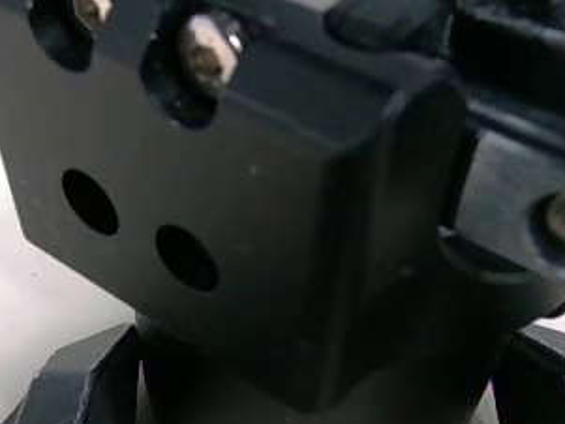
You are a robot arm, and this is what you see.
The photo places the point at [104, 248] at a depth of 6.0 cm.
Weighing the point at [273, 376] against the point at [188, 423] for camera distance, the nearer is the point at [273, 376].
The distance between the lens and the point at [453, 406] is 7.4 cm.
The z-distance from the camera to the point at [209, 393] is 7.3 cm.
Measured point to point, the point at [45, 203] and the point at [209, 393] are 2.5 cm apart.
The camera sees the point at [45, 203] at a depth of 6.2 cm.
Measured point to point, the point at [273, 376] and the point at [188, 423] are 2.7 cm apart.
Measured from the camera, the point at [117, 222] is 6.0 cm away.
